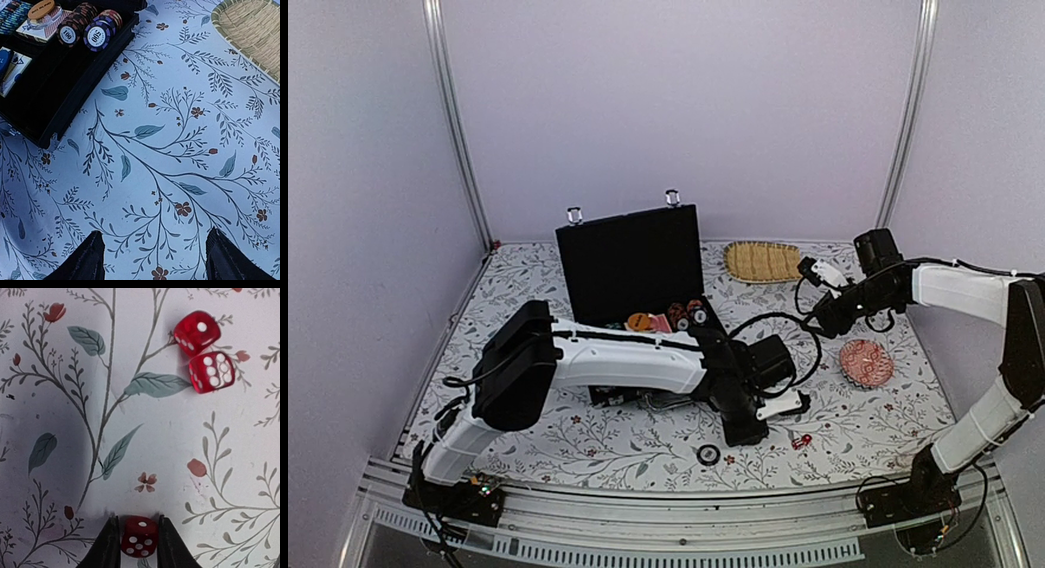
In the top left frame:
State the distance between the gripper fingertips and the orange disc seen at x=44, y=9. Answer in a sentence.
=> The orange disc seen at x=44, y=9 is 338 mm away.
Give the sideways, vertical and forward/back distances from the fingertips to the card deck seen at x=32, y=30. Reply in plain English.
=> Looks like 186 mm to the left, 137 mm up and 224 mm forward.
